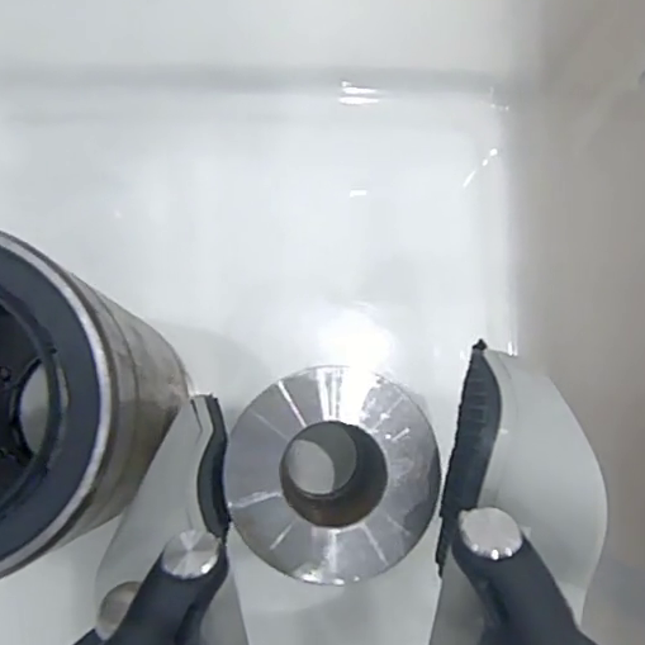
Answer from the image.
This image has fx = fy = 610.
1. Before the grasp: does the metal bushing fit within a 2 inches grip aperture? (yes/no)
yes
